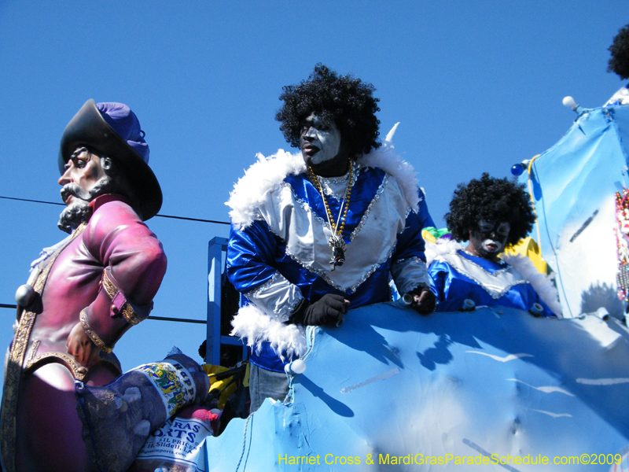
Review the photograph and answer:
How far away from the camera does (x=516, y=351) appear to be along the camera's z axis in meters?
2.60

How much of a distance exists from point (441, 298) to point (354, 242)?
2.80 ft

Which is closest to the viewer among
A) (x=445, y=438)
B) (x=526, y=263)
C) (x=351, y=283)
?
(x=445, y=438)

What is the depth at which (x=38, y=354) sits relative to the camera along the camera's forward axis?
2.52m

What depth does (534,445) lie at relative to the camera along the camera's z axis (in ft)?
7.88

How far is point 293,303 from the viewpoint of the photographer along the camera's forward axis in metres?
2.57

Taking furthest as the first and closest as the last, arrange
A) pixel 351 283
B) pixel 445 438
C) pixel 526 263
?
pixel 526 263 > pixel 351 283 > pixel 445 438

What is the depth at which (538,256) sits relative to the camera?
464 cm

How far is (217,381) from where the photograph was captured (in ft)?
12.7

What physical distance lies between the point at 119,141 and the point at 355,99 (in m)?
1.10

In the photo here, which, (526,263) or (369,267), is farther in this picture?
(526,263)

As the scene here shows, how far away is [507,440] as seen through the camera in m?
2.38

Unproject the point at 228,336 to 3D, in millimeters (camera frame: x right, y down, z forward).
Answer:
(-574, 669, 4457)

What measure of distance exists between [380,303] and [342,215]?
1.52ft

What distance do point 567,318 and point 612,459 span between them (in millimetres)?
596

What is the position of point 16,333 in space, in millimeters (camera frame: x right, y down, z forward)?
(-1159, 378, 2604)

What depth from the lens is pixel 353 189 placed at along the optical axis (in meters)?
2.98

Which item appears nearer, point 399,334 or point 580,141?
point 399,334

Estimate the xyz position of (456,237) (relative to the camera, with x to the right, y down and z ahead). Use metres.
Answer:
(0.88, 0.01, 4.14)

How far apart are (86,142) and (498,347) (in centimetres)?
198

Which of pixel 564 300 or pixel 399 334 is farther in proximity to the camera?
pixel 564 300

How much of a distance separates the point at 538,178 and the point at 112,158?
9.32ft

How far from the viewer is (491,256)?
147 inches
